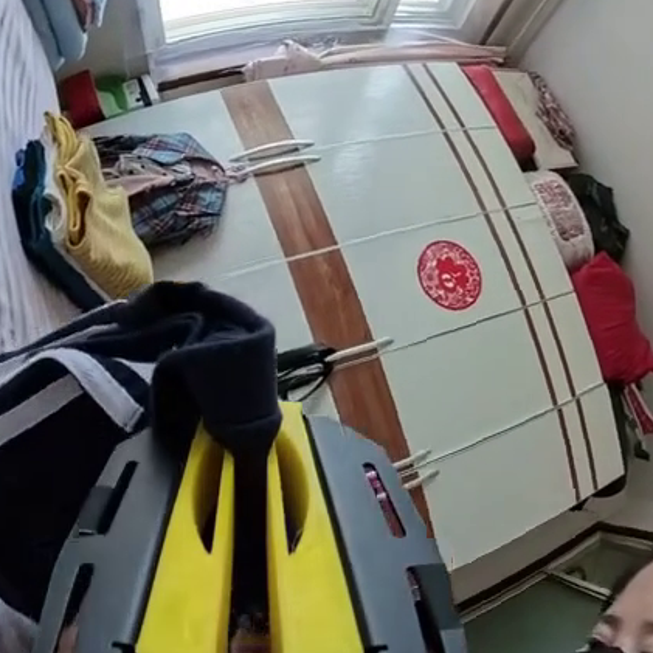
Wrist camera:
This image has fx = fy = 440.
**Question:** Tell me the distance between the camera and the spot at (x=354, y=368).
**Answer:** 6.2ft

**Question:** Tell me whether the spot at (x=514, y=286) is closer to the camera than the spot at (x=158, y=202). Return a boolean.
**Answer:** False

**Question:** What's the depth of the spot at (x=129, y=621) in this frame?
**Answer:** 0.2ft

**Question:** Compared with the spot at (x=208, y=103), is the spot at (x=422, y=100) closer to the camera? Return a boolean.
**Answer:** False

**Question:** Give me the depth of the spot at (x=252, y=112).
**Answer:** 7.0ft

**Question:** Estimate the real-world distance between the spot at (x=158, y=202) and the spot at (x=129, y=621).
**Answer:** 6.0ft

